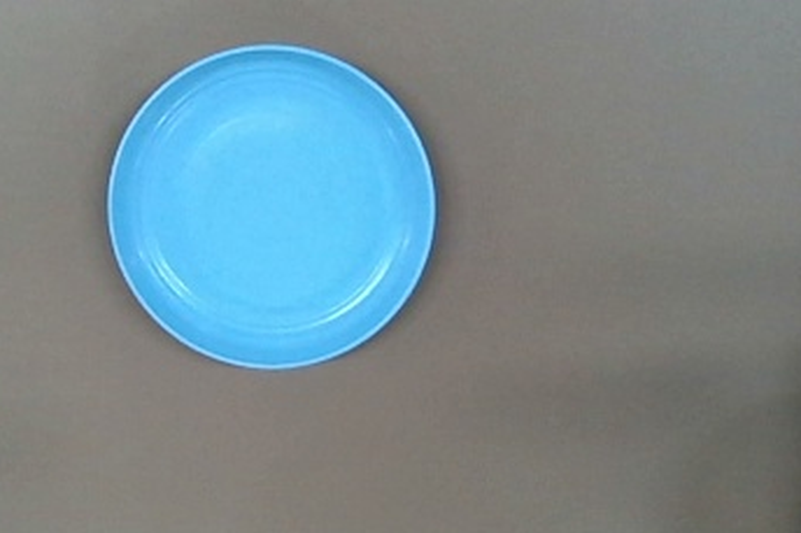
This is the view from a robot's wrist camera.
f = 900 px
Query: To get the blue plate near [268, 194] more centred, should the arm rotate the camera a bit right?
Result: No.
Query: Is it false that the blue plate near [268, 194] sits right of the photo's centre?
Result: Yes.
